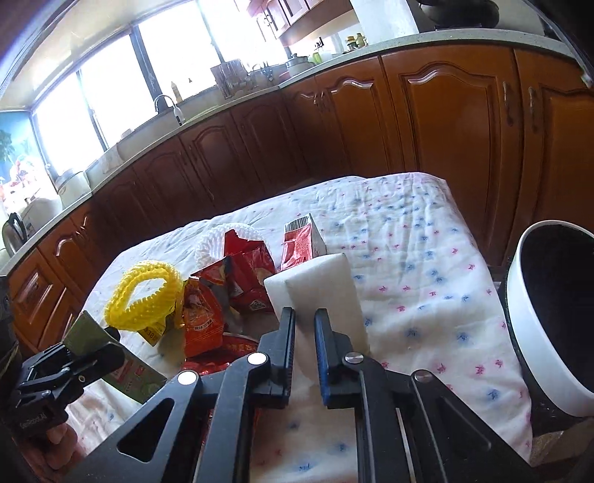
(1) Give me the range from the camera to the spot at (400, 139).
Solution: It's roughly 0.652 m from the lens.
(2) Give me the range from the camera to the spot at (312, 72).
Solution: It's roughly 0.787 m from the lens.
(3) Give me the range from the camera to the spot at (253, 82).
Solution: It's roughly 1.279 m from the lens.
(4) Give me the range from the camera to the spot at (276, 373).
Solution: It's roughly 0.073 m from the lens.
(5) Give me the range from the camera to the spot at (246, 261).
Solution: It's roughly 0.175 m from the lens.
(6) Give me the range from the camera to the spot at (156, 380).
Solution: It's roughly 0.151 m from the lens.
